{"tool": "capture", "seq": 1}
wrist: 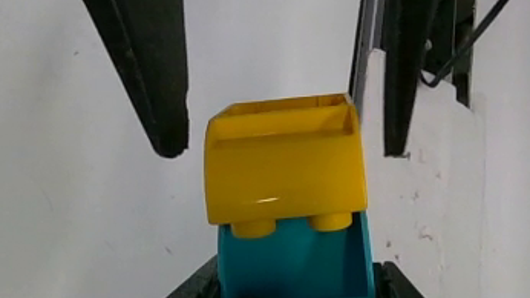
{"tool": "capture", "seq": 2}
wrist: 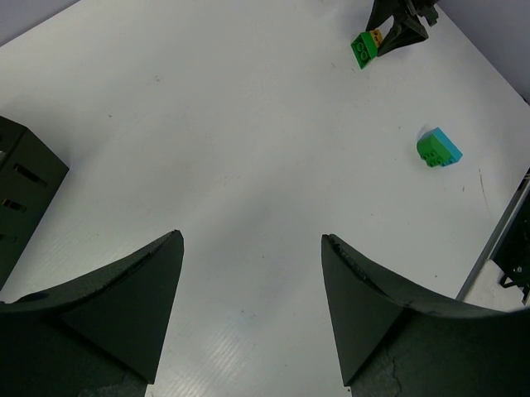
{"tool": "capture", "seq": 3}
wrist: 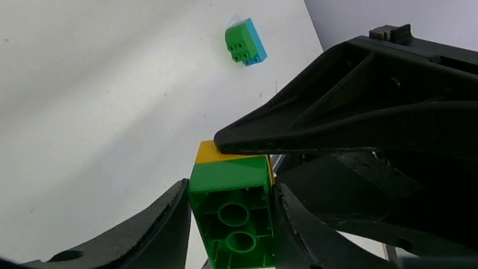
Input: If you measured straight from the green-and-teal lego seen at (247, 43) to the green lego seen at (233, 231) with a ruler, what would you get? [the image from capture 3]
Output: 404 mm
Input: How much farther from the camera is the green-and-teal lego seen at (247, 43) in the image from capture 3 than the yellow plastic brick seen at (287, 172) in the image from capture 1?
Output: 394 mm
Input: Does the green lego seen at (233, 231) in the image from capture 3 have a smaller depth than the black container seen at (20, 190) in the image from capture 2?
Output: Yes
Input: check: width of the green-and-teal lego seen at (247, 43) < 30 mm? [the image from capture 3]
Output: No
